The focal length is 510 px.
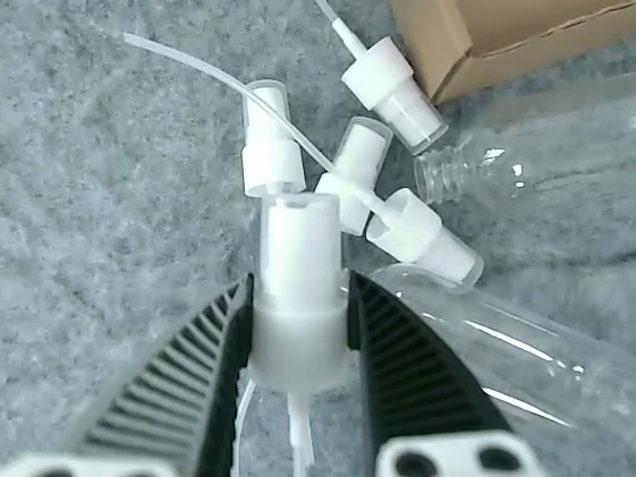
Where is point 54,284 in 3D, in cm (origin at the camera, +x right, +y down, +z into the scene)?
(-10.0, 1.8, 19.6)

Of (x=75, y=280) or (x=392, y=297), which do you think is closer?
(x=392, y=297)

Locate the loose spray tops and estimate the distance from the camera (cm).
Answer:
[373, 86], 17.5 cm

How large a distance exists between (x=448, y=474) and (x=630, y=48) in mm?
182

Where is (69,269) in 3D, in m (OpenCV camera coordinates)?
(-0.094, 0.012, 0.196)

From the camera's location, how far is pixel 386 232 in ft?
0.564

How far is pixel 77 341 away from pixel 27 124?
85 mm

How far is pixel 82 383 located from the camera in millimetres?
194

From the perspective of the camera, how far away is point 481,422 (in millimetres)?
84

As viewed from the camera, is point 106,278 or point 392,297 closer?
point 392,297

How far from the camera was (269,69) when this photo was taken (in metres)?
0.193

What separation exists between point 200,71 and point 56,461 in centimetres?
15.3

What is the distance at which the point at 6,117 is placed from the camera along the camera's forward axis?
19.8cm

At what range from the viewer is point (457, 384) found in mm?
93

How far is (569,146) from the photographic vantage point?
0.187 m

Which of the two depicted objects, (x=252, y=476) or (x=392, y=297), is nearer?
(x=392, y=297)

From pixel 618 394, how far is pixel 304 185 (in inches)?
5.35

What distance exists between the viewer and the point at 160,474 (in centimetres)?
7.2
